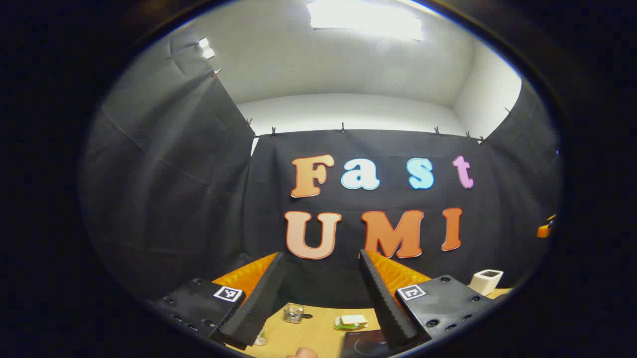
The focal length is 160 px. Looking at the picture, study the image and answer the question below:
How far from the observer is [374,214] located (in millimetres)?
799

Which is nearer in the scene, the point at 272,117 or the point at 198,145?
the point at 198,145

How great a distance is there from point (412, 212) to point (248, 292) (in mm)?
898

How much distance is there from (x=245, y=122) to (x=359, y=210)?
1.053 meters

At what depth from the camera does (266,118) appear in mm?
2004

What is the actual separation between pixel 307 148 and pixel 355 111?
123.8cm

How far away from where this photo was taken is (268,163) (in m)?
1.066

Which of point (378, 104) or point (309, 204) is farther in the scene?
point (378, 104)

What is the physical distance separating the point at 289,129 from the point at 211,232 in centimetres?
108.6

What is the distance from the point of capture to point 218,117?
69.1 centimetres

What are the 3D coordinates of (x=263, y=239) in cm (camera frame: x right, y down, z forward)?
(-31.8, 38.8, 83.4)

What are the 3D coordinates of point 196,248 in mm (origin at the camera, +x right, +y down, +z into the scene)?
(-528, 336, 479)

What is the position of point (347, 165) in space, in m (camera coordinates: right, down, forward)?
(0.185, -0.108, 0.978)

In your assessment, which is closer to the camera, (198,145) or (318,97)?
(198,145)

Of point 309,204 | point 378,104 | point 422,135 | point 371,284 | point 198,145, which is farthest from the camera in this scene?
point 378,104

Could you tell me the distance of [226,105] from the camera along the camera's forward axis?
757 millimetres

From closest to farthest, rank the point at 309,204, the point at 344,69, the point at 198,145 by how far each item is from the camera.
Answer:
the point at 198,145 < the point at 309,204 < the point at 344,69

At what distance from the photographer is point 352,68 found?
1602 mm

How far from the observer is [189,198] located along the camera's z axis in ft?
1.673

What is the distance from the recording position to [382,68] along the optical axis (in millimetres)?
1503

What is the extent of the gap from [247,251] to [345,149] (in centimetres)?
96.6

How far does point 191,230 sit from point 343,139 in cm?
111.0

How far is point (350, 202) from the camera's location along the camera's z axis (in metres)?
0.856
